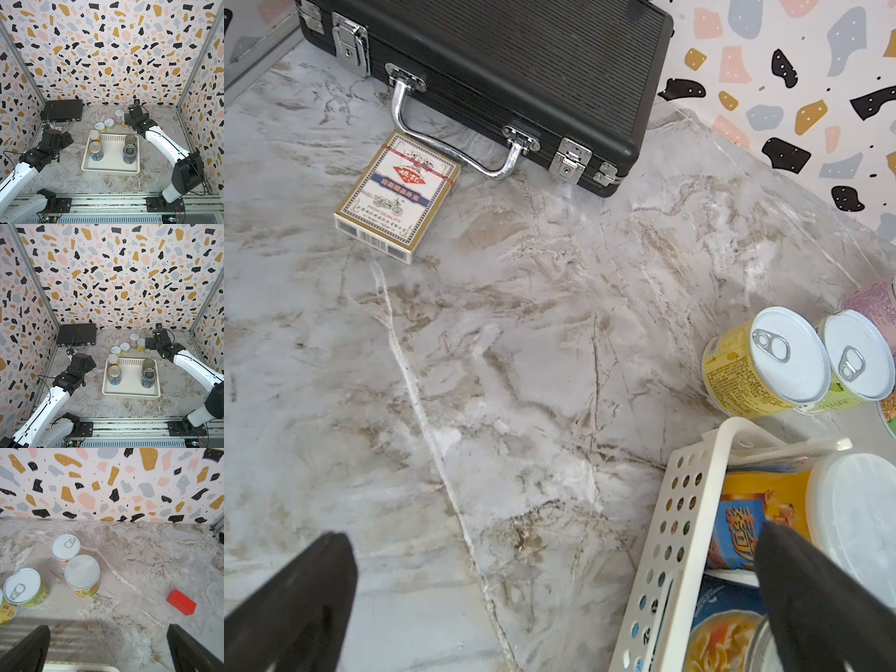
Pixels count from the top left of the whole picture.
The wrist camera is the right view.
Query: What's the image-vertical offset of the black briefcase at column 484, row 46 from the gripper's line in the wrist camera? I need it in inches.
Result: up by 4.5 inches
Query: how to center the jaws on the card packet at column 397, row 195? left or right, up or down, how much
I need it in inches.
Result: left by 4.7 inches and up by 0.7 inches
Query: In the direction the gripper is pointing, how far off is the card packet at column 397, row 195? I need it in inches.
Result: 10.1 inches
